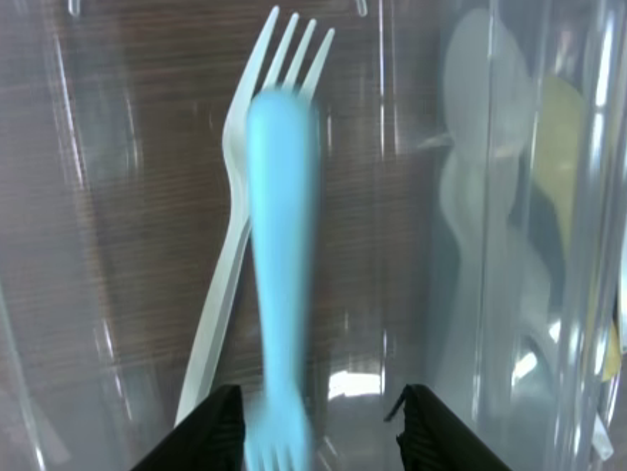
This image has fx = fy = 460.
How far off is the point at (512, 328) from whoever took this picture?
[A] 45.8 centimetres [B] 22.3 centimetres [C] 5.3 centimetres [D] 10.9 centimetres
[B]
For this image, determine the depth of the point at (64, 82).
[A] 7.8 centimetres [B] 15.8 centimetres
[B]
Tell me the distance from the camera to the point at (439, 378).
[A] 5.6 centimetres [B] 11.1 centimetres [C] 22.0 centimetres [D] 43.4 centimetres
[C]
